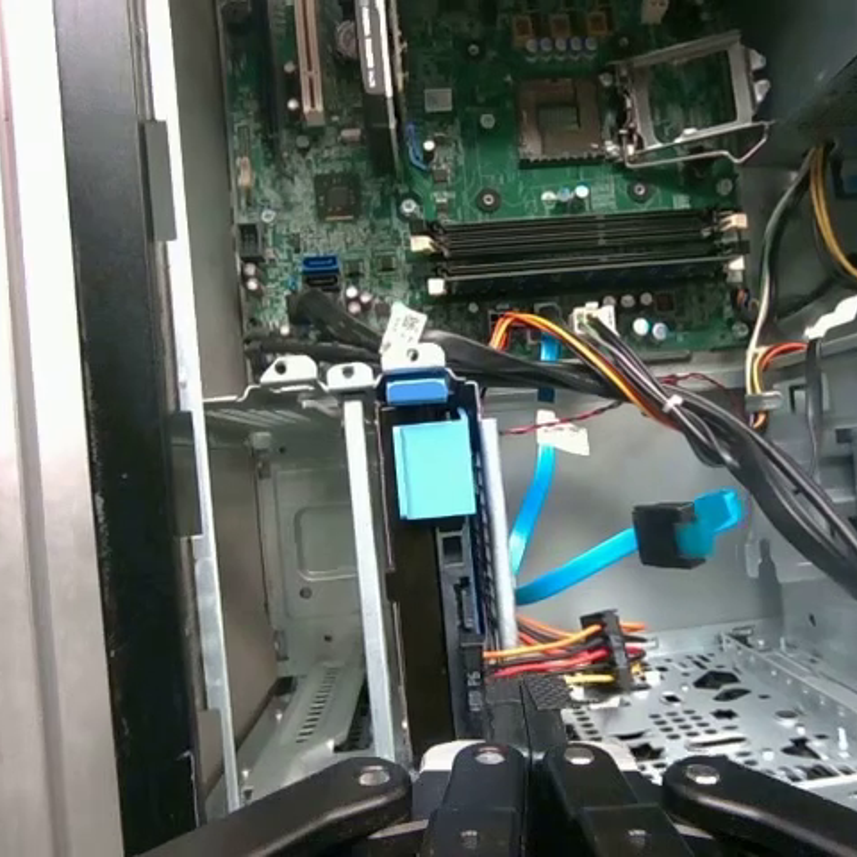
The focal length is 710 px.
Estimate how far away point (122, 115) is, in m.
0.175
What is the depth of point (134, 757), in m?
0.171
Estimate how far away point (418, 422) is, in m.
0.200
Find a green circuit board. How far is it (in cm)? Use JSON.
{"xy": [311, 195], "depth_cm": 33.6}
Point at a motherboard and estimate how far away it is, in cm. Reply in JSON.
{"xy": [438, 156], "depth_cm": 34.1}
